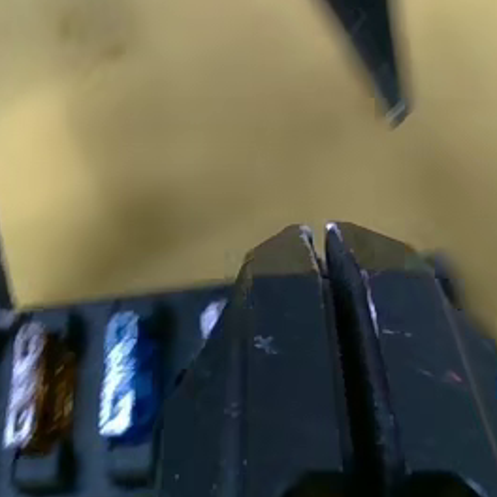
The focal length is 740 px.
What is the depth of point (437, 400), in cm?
6.3
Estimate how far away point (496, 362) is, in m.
0.068
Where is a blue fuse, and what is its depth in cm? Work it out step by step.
Location: (130, 390)
Edges: (127, 443), (136, 314)
Size in the image = sqrt((136 - 127)**2 + (443 - 314)**2) = 129 px
True size ~ 2.2 cm
Distance = focal length * true size / size in the image = 740 * 2.2 / 129 = 12.6 cm
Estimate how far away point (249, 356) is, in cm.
6.6
